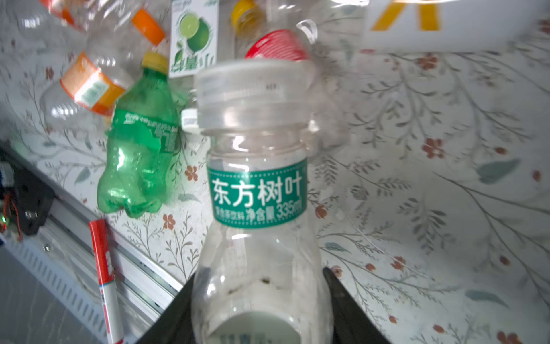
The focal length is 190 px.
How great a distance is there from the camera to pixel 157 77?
0.200m

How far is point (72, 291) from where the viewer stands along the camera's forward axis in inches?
10.52

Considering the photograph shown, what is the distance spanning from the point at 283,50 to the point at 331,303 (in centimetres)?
15.3

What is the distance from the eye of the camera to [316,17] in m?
0.204

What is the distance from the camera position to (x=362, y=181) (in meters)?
0.190

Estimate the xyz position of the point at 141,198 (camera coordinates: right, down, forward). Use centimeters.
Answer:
(-12.5, 2.9, 19.5)

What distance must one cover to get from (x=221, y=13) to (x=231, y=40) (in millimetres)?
23

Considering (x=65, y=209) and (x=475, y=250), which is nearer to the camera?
(x=475, y=250)

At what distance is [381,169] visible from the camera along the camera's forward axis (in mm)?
186

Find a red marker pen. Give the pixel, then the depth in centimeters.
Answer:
(104, 274), 23.9 centimeters

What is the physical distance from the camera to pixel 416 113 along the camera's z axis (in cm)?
18.1

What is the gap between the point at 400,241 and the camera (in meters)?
0.181

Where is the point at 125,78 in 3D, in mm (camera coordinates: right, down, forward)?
(-156, -93, 215)

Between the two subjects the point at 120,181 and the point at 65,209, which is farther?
the point at 65,209

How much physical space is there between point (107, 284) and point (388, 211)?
332 mm

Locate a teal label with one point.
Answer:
[257,193]

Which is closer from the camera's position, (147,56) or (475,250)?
(475,250)

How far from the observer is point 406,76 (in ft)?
0.602

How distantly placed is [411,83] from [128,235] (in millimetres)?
360
